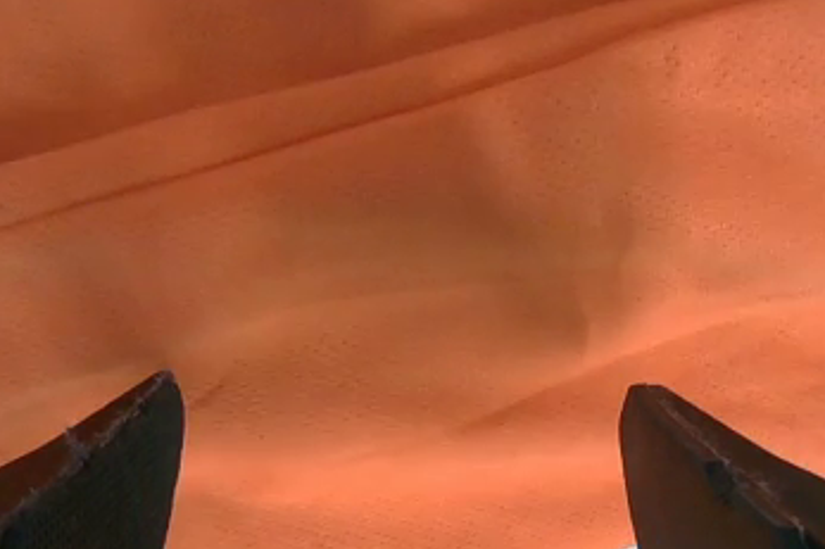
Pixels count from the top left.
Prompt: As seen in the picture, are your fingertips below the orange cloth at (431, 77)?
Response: yes

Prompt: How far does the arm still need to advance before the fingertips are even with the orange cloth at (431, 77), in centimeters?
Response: 3.5 cm

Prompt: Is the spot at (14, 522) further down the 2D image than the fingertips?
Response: yes

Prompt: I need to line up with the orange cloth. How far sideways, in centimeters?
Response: right 0.4 cm

